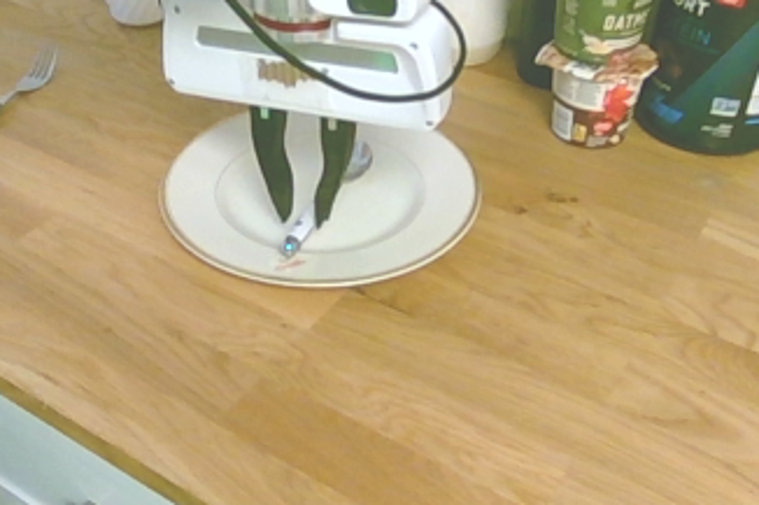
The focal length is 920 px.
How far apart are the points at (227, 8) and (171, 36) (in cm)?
5.0
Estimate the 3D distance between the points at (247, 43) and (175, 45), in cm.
5.3
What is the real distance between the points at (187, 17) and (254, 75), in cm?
5.8
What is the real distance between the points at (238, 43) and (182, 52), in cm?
4.3
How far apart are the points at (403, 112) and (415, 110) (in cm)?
0.8
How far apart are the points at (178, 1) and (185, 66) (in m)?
0.046
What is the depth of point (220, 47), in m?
0.614
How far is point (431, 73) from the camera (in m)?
0.567
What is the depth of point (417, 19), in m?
0.554
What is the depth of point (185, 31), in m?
0.616
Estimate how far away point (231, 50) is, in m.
0.612
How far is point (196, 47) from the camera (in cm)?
62.0
